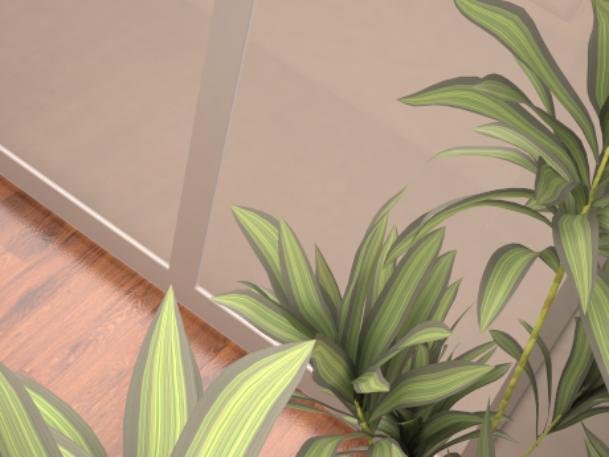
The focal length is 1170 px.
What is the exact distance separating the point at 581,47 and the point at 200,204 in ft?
4.13

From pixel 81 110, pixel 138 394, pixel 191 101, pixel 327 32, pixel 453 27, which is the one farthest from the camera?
pixel 81 110

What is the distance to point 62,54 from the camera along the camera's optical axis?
3254 millimetres

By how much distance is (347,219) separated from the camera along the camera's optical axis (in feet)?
9.62

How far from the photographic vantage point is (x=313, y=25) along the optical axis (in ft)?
8.78

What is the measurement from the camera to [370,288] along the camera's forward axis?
79.2 inches

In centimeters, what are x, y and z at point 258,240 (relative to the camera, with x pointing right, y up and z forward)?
(-7, -2, 187)

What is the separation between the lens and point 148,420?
105 cm

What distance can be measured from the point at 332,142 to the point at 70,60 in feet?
2.82

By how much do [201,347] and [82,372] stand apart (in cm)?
37

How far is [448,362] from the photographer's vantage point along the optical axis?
1.79 m

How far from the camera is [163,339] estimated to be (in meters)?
1.05

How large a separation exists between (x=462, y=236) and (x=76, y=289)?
4.35ft

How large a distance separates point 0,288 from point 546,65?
2144 millimetres

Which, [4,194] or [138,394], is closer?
[138,394]

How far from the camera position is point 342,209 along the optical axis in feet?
9.60

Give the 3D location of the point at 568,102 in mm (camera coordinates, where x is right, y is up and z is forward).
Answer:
(393, 184, 1807)

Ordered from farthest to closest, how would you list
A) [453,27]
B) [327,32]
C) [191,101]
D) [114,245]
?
1. [114,245]
2. [191,101]
3. [327,32]
4. [453,27]

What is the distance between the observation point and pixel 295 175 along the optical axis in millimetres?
2960

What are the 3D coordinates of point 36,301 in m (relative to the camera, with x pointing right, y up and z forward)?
(-0.80, -0.22, 3.46)

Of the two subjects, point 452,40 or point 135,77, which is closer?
point 452,40

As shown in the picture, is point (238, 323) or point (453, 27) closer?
point (453, 27)

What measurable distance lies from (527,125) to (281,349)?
3.38ft
